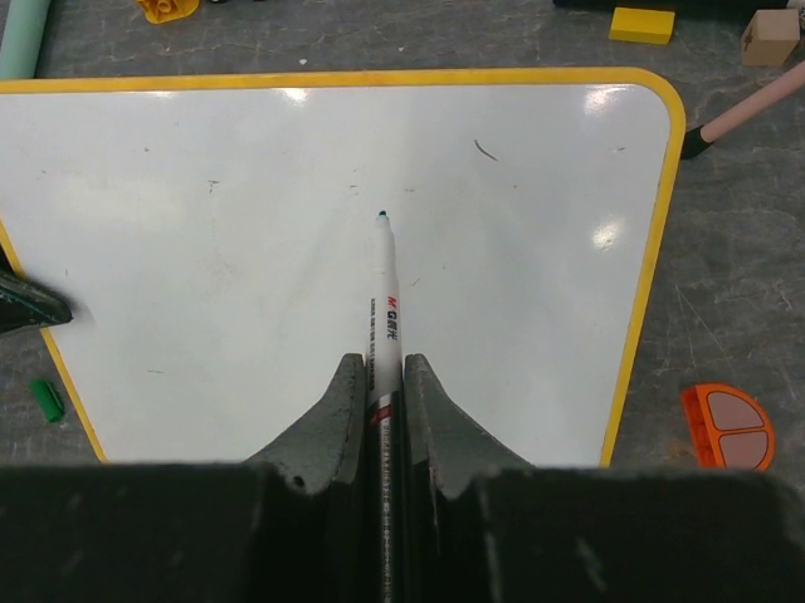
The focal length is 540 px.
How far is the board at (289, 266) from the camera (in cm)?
29.7
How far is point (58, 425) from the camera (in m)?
0.455
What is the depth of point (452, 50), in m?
0.507
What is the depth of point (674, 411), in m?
0.378
